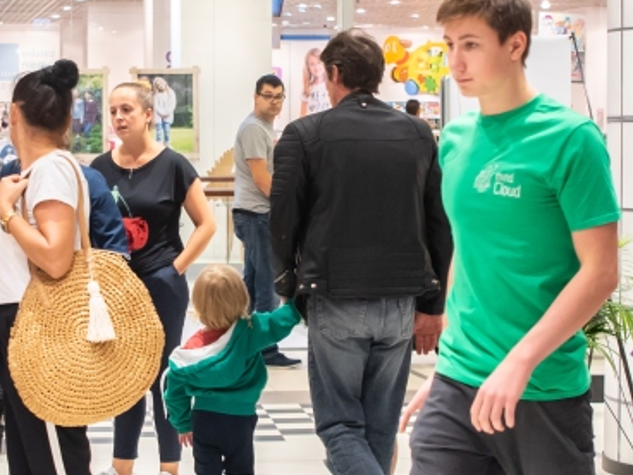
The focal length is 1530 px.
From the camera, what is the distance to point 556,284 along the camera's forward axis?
9.58ft

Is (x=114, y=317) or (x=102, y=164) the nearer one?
(x=114, y=317)

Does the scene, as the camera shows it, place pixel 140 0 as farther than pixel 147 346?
Yes

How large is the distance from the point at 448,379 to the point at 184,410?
2.01 m

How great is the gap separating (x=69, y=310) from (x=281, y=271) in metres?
1.12

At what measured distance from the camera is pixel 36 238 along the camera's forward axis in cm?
358

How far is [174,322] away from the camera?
580 cm

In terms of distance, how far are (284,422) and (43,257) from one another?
429cm

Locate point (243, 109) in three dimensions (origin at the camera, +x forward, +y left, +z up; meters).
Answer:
(16.39, 0.78, 1.37)

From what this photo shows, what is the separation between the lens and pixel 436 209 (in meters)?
4.62

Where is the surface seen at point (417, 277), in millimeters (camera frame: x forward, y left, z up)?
(4501, -297, -120)

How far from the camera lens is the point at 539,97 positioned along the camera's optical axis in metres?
3.01

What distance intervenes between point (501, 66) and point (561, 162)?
0.85 feet

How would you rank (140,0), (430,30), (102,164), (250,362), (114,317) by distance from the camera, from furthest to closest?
(430,30) > (140,0) > (102,164) > (250,362) > (114,317)

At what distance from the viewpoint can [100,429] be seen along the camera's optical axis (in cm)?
753

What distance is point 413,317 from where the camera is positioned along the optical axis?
4.61 m

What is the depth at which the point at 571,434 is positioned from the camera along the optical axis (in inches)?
117

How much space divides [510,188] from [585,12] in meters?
5.62

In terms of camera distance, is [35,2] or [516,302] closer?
[516,302]

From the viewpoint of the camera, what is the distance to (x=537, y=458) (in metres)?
2.96

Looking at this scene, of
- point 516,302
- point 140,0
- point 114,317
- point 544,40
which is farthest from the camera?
point 140,0

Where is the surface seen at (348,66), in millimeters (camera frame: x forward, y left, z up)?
(4556, -95, 509)

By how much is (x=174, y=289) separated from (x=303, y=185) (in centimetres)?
134
